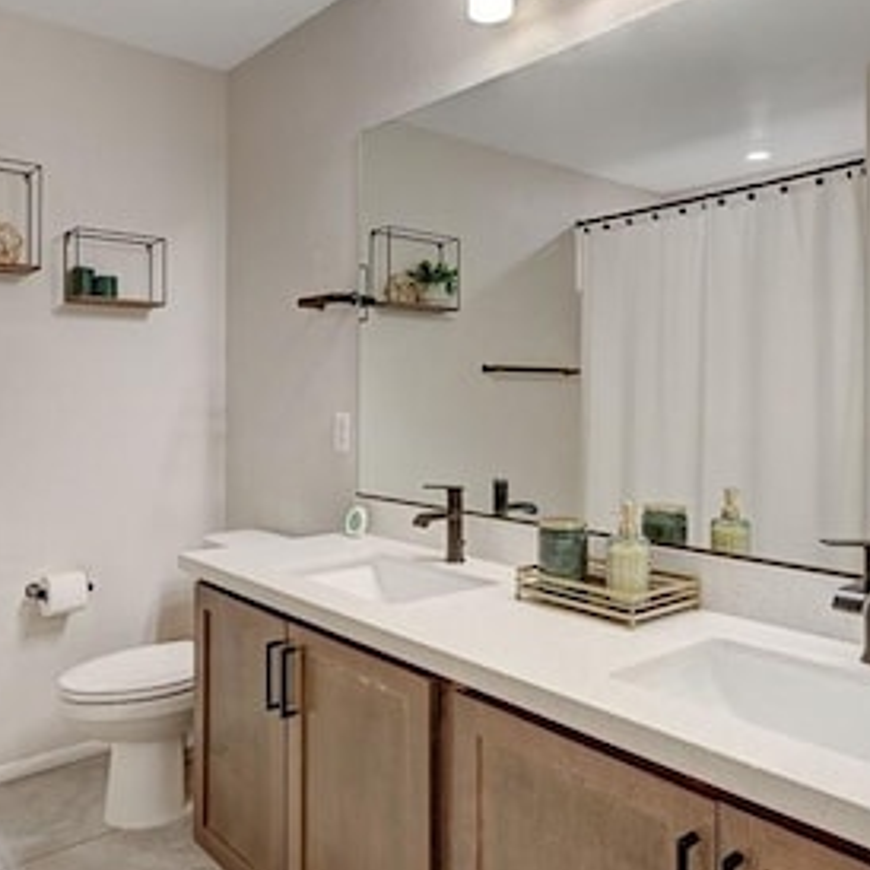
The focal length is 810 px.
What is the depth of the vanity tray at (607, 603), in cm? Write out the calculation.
Edges: (516, 594), (701, 599)
True size ≈ 36.1 cm
Size in the image = √((701 − 516)² + (599 − 594)²) = 185 px
Distance = focal length × true size / size in the image = 810 × 36.1 / 185 = 158.1 cm
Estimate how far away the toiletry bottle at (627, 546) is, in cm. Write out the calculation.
Edges: (628, 502), (627, 601)
True size ≈ 19.0 cm
Size in the image = √((628 − 627)² + (601 − 502)²) = 99 px
Distance = focal length × true size / size in the image = 810 × 19.0 / 99 = 155.5 cm
